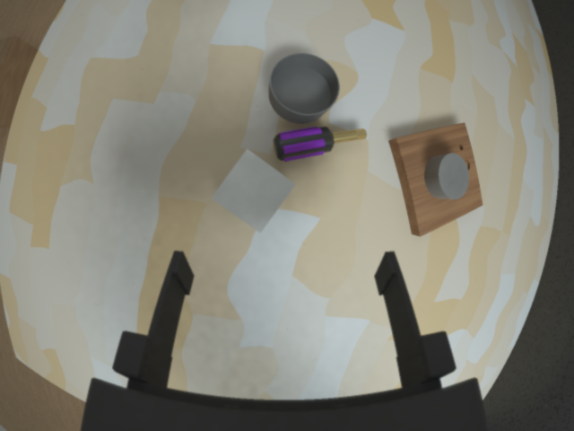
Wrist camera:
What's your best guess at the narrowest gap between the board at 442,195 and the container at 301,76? 7 centimetres
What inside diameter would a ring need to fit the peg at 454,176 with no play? 4 centimetres
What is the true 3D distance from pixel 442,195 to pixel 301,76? 17 centimetres
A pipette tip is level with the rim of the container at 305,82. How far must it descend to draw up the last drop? 2 centimetres
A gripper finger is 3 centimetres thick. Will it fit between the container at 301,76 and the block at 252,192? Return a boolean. True
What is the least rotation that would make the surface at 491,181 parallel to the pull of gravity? 90 deg
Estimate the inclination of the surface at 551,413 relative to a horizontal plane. 90 deg
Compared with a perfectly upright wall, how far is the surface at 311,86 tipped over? 90 deg
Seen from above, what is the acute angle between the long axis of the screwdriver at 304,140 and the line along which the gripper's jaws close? 13 deg
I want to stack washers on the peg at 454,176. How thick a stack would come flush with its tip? 2 centimetres
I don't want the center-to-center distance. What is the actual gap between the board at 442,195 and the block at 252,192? 11 centimetres
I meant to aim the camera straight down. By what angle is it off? 9 deg
